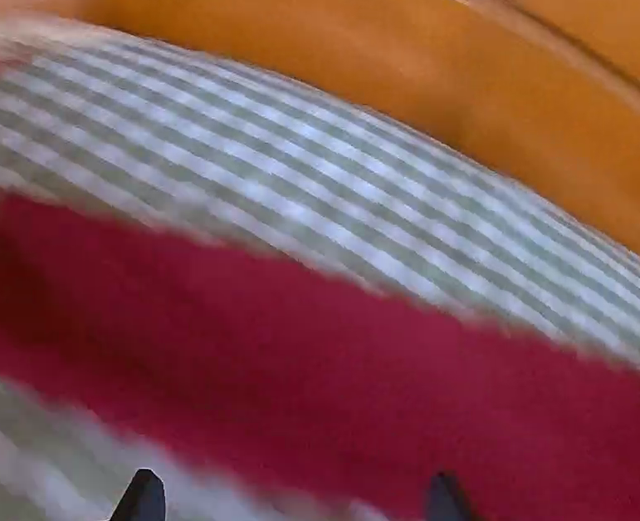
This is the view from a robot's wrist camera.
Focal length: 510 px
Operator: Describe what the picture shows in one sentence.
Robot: A close view of striped green-and-white fabric with a wide red band across it, next to an orange-brown surface, with two dark gripper tips at the bottom edge.
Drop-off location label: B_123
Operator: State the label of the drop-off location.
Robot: The drop-off location is labelled B_123.
Operator: Give me the range from the camera to the point near (298, 356).
Robot: About 22.2 cm
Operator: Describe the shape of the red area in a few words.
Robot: A wide diagonal band
Operator: Given the spot at (335, 71) and the spot at (89, 140), return the one closer to the camera.
Robot: The spot at (89, 140)
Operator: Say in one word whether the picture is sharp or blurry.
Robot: Blurry
